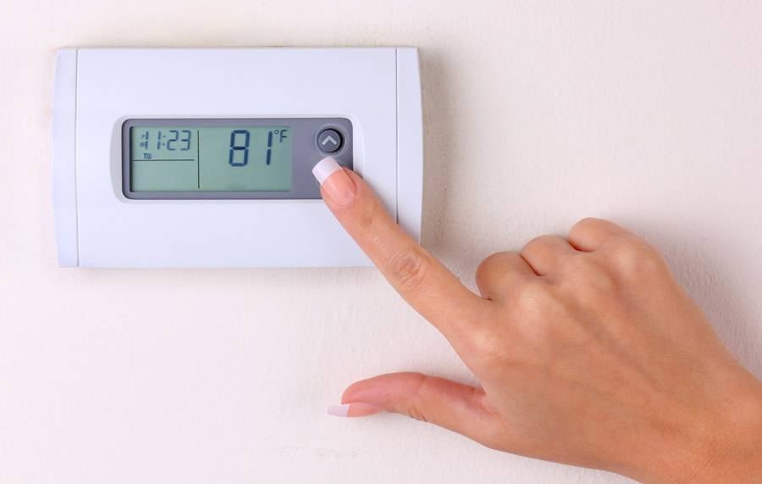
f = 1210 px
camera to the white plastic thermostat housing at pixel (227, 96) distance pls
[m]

It's roughly 0.457 m from the lens.

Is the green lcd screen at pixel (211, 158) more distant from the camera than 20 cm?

yes

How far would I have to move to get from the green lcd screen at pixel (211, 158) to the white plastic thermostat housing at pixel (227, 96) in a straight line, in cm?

That's roughly 2.5 cm.

